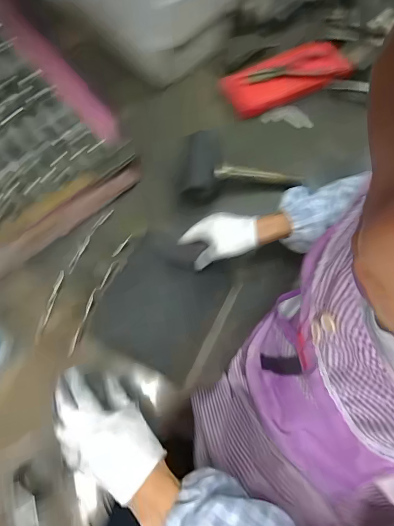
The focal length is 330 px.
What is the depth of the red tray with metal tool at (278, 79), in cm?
69.9
